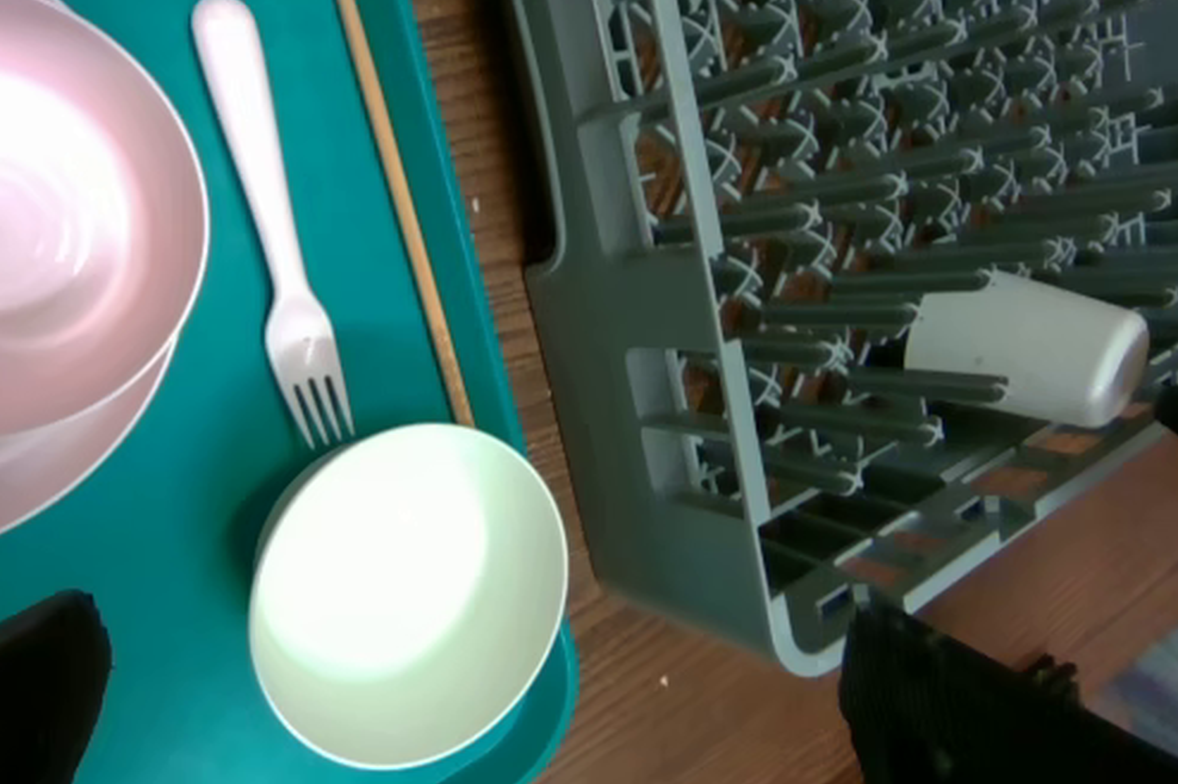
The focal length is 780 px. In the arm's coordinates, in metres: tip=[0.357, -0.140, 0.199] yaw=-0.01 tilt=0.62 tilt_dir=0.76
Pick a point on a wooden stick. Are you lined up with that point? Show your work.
Wooden stick: at (456, 380)
Where the gripper would land if lowered straight down: (213, 430)
Error right in the image ≈ 0.094 m
Error up in the image ≈ 0.016 m
Image right, in the arm's axes = (cos(yaw), sin(yaw)) = (cos(-0.01), sin(-0.01)) = (1.000, -0.010)
Image up, in the arm's axes = (-sin(yaw), cos(yaw)) = (0.010, 1.000)
Move = error right * image right + error up * image up = 0.094 * (1.000, -0.010) + 0.016 * (0.010, 1.000) = (0.094, 0.015) m
Goal = tip + move = (0.357, -0.140) + (0.094, 0.015) = (0.451, -0.125) m
Distance to move = sqrt(0.094^2 + 0.015^2) = 0.095 m
Lined up (within 0.02 m)? 0.095 >= 0.02, so no
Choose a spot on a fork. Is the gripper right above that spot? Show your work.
Fork: at (296, 334)
Where the gripper would land if lowered straight down: (213, 430)
Error right in the image ≈ 0.028 m
Error up in the image ≈ 0.034 m
Image right, in the arm's axes = (cos(yaw), sin(yaw)) = (cos(-0.01), sin(-0.01)) = (1.000, -0.010)
Image up, in the arm's axes = (-sin(yaw), cos(yaw)) = (0.010, 1.000)
Move = error right * image right + error up * image up = 0.028 * (1.000, -0.010) + 0.034 * (0.010, 1.000) = (0.028, 0.034) m
Goal = tip + move = (0.357, -0.140) + (0.028, 0.034) = (0.385, -0.106) m
Distance to move = sqrt(0.028^2 + 0.034^2) = 0.044 m
Lined up (within 0.02 m)? 0.044 >= 0.02, so no
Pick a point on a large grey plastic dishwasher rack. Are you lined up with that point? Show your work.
Large grey plastic dishwasher rack: at (869, 115)
Where the gripper would land if lowered straight down: (213, 430)
Error right in the image ≈ 0.304 m
Error up in the image ≈ 0.145 m
Image right, in the arm's axes = (cos(yaw), sin(yaw)) = (cos(-0.01), sin(-0.01)) = (1.000, -0.010)
Image up, in the arm's axes = (-sin(yaw), cos(yaw)) = (0.010, 1.000)
Move = error right * image right + error up * image up = 0.304 * (1.000, -0.010) + 0.145 * (0.010, 1.000) = (0.305, 0.142) m
Goal = tip + move = (0.357, -0.140) + (0.305, 0.142) = (0.662, 0.002) m
Distance to move = sqrt(0.305^2 + 0.142^2) = 0.336 m
Lined up (within 0.02 m)? 0.336 >= 0.02, so no
